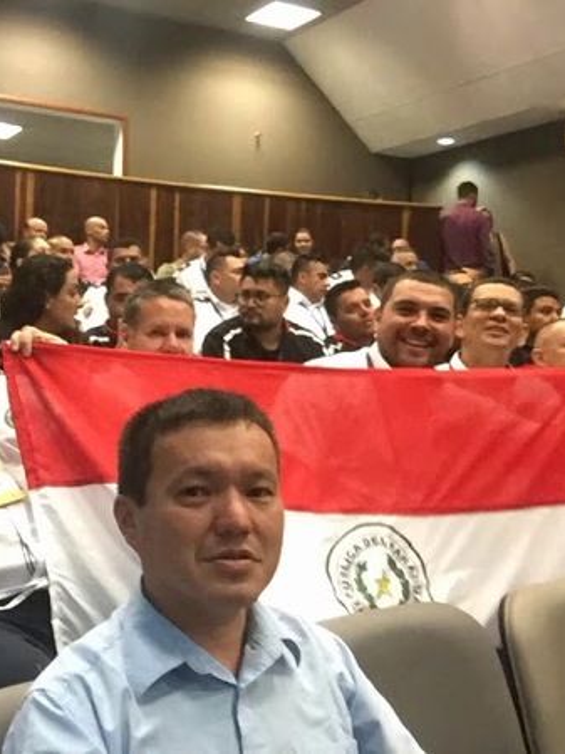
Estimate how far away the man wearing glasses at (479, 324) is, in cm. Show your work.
Edge pixels: (505, 279), (466, 370)
Actual size ~ 31.6 cm
Size in pixels = sqrt((505 - 466)**2 + (370 - 279)**2) = 99 px
Focal length ~ 1030 px
Distance from the camera = focal length * actual size / size in pixels = 1030 * 31.6 / 99 = 328.8 cm
